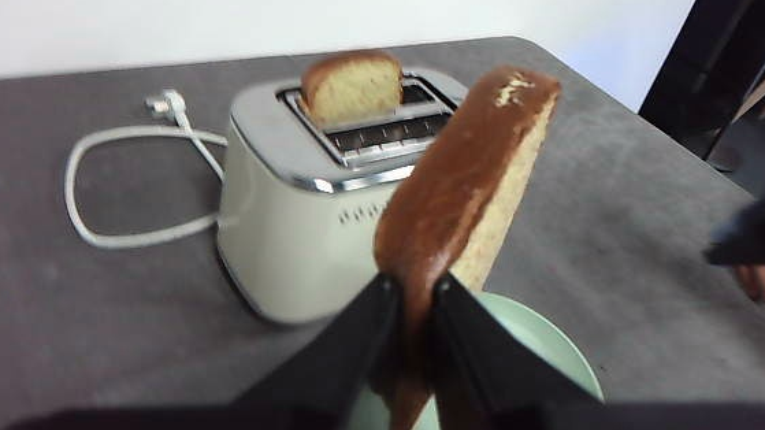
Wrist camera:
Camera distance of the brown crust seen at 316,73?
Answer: Somewhere near 52.3 cm.
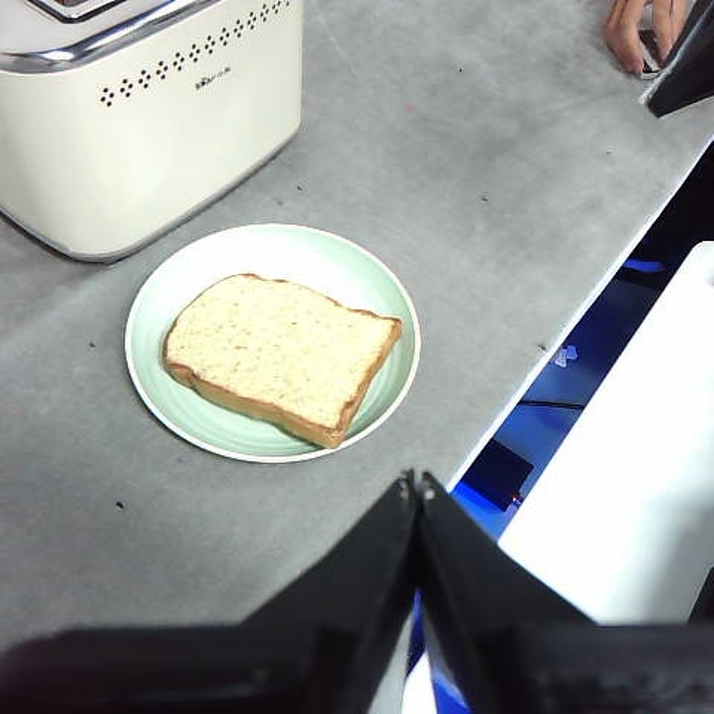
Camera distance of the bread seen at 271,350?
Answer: Somewhere near 45.9 cm.
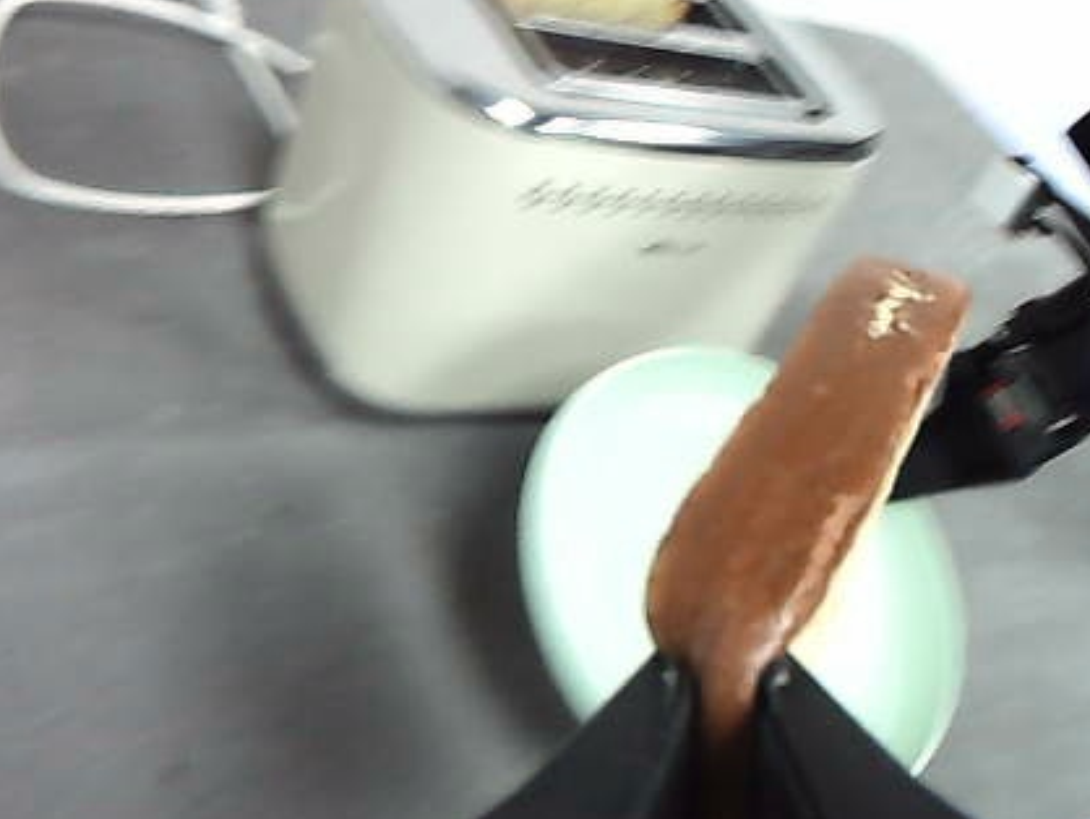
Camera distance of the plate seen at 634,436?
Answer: Somewhere near 49.4 cm.
